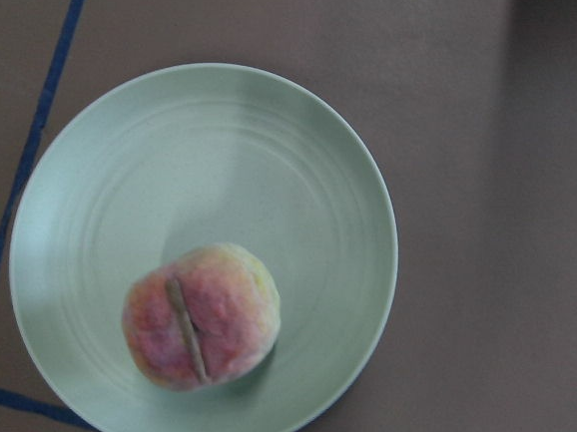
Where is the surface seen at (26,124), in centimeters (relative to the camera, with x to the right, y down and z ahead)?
(-18.1, -6.4, 32.3)

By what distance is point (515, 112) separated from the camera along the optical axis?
0.284 m

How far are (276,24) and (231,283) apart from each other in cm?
18.5

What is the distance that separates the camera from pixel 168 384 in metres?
0.229

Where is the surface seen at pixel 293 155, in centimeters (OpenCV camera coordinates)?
(0.3, -3.8, 28.8)

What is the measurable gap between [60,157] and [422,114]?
0.228m

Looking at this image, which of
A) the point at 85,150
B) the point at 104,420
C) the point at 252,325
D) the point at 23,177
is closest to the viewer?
the point at 252,325

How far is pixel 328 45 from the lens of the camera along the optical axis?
0.303 metres

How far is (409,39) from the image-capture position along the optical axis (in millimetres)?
297

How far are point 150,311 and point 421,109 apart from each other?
201mm

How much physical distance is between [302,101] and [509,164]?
0.133 m

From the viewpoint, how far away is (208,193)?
0.295 meters

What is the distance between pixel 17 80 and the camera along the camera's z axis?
1.073 feet

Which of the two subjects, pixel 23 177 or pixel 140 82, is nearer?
pixel 140 82

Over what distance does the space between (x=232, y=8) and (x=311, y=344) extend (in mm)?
228

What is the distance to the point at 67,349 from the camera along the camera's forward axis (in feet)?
0.918

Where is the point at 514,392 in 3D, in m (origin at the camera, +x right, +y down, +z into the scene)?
(0.131, 0.103, 0.267)

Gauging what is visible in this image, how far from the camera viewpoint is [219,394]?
0.276m

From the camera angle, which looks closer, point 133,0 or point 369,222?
point 369,222

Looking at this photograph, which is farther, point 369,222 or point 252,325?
point 369,222

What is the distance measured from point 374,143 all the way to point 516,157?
0.087 m

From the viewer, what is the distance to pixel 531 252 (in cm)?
27.3

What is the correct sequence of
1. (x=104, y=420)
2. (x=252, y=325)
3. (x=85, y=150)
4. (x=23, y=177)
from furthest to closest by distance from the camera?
(x=23, y=177), (x=85, y=150), (x=104, y=420), (x=252, y=325)
